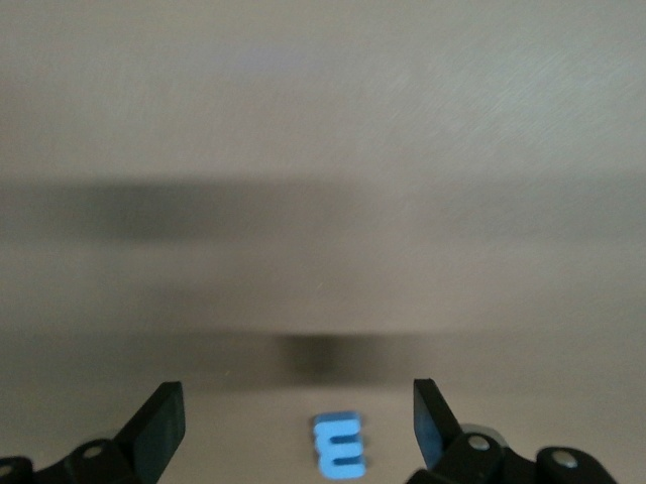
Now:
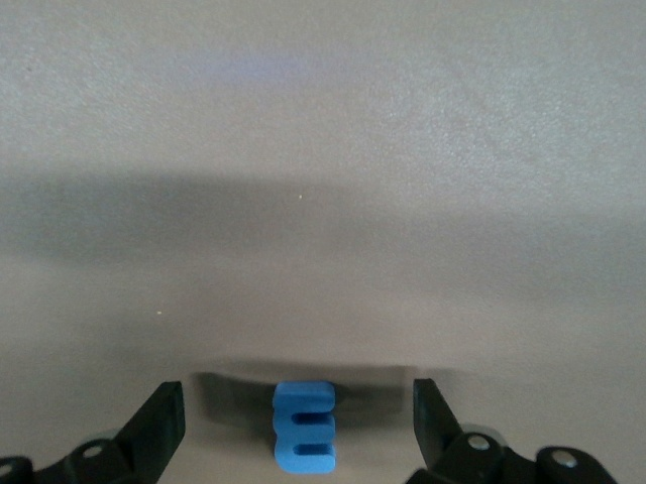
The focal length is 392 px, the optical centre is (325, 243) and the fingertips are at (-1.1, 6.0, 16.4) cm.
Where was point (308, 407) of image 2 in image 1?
[341, 433]
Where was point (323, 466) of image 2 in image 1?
[356, 472]
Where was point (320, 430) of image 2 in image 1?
[351, 447]
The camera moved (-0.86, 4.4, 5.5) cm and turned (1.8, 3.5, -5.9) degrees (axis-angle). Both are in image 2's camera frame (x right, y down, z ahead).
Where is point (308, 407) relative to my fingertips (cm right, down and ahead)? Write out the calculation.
Match in image 1: (341, 433)
Lens distortion: small
With the camera's turn undone = (341, 433) rotated by (-1.8, -3.5, 5.9) degrees = (297, 448)
Parallax in y = 448 - 407 = 41 px
Pixels from centre = 448 - 243 = 205 px
Depth = (focal length · move down - pixels from centre · move ahead) / parallax = (392 · 4.4 - 205 · 5.5) / 41 = (1724.8 - 1127.5) / 41 = 597.3 / 41 = 14.6 cm
Right of the camera = (x - centre x) · depth / focal length = (308 - 325) · 14.6 / 392 = -0.6 cm
Down from the camera = (y - centre y) · depth / focal length = (407 - 243) · 14.6 / 392 = 6.1 cm
From the fingertips = (right, down, depth) - fingertips = (-0.6, 6.1, 14.6) - (-1.1, 6.0, 16.4) = (0.5, 0.1, -1.8) cm
If I closed now, would that point be between the fingertips? yes
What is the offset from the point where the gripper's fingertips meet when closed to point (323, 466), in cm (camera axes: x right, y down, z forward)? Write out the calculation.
Match in image 1: (356, 472)
Lens distortion: small
With the camera's turn undone = (356, 472) rotated by (-1.8, -3.5, 5.9) degrees = (308, 489)
Parallax in y = 489 - 466 = 23 px
Pixels from centre = 489 - 243 = 246 px
Depth = (focal length · move down - pixels from centre · move ahead) / parallax = (392 · 4.4 - 246 · 5.5) / 23 = (1724.8 - 1353) / 23 = 371.8 / 23 = 16.2 cm
Right of the camera = (x - centre x) · depth / focal length = (323 - 325) · 16.2 / 392 = -0.1 cm
Down from the camera = (y - centre y) · depth / focal length = (466 - 243) · 16.2 / 392 = 9.2 cm
From the fingertips = (right, down, depth) - fingertips = (-0.1, 9.2, 16.2) - (-1.1, 6.0, 16.4) = (1.0, 3.2, -0.2) cm
If I closed now, would that point be between the fingertips? no
